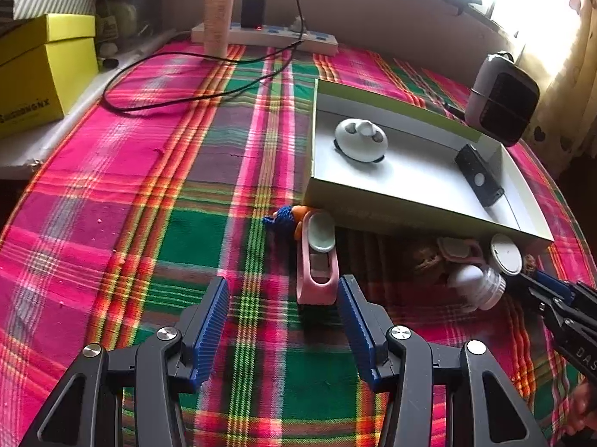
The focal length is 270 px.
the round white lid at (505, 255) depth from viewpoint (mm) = 133
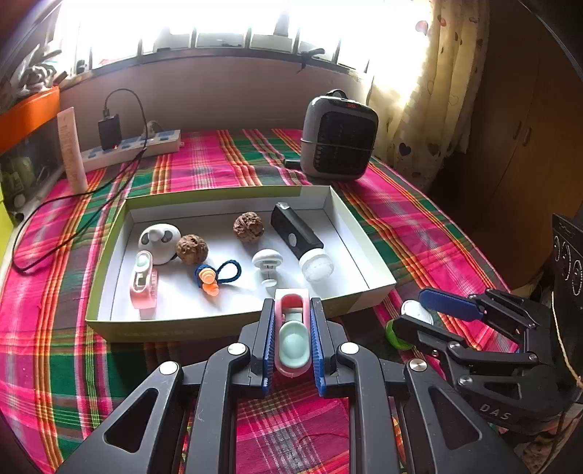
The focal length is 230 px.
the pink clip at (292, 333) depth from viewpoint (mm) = 104
